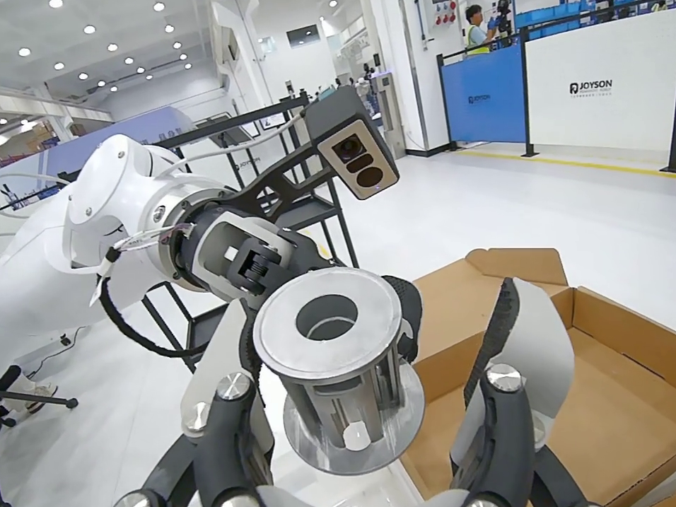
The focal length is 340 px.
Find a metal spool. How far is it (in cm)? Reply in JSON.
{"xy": [330, 328], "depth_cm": 10.8}
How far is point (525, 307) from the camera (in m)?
0.095
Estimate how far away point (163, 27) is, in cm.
474.3
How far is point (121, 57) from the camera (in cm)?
477.8
